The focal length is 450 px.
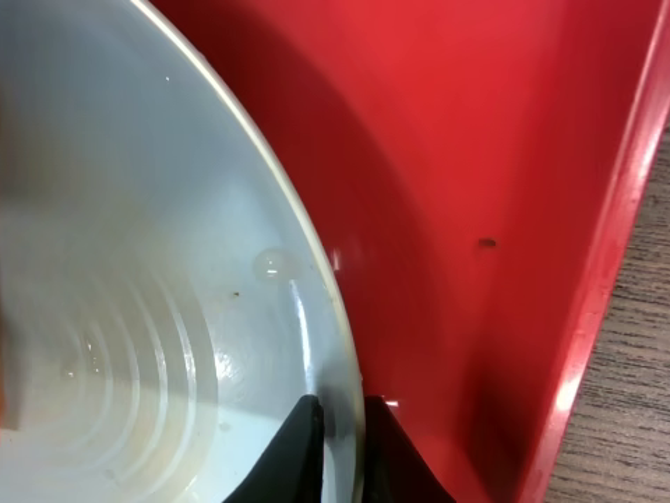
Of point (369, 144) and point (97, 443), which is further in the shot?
point (97, 443)

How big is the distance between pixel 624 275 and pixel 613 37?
0.142 ft

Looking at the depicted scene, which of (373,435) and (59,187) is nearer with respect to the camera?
(373,435)

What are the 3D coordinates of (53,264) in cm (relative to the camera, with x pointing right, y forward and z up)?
(-6.2, 10.1, -0.3)

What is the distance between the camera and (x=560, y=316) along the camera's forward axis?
7.9 centimetres

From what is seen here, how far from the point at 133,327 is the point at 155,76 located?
5.4cm

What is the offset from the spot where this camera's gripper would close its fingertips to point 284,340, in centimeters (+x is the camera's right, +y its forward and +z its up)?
(-1.2, 0.0, 1.6)

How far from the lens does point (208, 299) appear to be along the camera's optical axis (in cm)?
9.7

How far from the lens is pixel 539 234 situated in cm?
8.1

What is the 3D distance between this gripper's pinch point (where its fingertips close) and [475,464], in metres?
0.032

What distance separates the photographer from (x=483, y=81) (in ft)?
0.256

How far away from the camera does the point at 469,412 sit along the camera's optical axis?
0.316 ft

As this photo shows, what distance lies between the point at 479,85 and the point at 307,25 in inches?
1.28

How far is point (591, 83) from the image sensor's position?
0.072 m

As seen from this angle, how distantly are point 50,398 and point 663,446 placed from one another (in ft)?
0.460

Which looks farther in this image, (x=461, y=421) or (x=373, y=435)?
(x=461, y=421)

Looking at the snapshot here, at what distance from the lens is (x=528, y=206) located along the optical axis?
8.1 centimetres

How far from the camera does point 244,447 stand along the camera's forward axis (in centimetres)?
10.5

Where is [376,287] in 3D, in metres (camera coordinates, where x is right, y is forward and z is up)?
(0.008, 0.092, -0.007)

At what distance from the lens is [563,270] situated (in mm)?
79

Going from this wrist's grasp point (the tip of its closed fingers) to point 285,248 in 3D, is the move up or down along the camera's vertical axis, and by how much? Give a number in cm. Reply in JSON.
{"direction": "up", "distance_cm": 3.5}

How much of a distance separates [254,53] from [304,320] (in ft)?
0.173

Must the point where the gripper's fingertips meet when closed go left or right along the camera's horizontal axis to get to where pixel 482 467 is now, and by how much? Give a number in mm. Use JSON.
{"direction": "right", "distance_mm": 31}

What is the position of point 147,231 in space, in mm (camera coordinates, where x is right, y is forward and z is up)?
(-39, 95, 4)

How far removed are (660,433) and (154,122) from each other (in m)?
0.121
